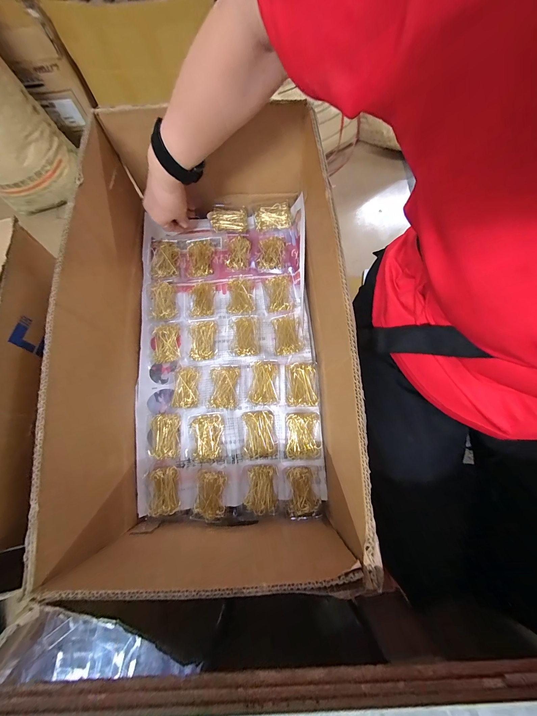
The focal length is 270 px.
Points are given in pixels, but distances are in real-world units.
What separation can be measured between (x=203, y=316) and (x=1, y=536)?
38.1 cm

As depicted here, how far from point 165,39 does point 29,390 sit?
1.292 m

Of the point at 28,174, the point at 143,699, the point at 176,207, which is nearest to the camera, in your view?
the point at 143,699

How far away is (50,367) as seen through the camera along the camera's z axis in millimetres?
290

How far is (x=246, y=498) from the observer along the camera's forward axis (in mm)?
430

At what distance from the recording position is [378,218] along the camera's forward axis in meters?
1.135

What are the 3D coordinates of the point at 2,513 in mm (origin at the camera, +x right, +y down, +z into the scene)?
(-312, 182, 313)

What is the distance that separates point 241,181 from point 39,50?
122.5 centimetres

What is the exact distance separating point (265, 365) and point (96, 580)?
0.324m

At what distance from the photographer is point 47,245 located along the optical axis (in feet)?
4.212

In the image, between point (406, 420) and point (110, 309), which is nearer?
point (406, 420)

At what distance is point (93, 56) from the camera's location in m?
0.983

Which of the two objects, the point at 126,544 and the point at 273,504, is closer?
the point at 126,544

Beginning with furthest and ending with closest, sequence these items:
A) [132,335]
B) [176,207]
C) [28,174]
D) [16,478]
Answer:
[28,174] > [132,335] > [176,207] > [16,478]

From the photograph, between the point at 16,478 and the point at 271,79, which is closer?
the point at 271,79

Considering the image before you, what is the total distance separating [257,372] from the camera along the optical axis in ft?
1.472

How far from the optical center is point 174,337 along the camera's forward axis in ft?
1.595

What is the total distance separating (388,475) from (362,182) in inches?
49.60

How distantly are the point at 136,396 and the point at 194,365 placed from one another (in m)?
0.110

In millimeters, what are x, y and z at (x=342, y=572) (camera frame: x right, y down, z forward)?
(69, 201, 249)

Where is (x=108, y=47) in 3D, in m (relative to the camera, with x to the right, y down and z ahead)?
(-0.565, -1.100, 0.944)

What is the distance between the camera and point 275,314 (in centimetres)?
49.5

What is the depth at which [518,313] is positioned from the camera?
17.0cm
